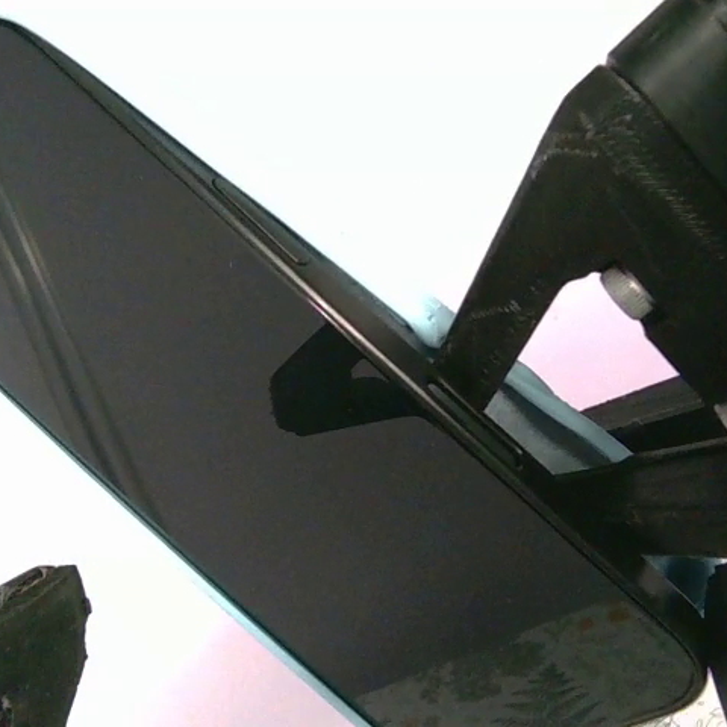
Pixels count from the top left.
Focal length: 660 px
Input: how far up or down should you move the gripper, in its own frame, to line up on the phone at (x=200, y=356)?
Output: 0.027 meters up
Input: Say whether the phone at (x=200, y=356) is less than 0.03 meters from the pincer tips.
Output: No
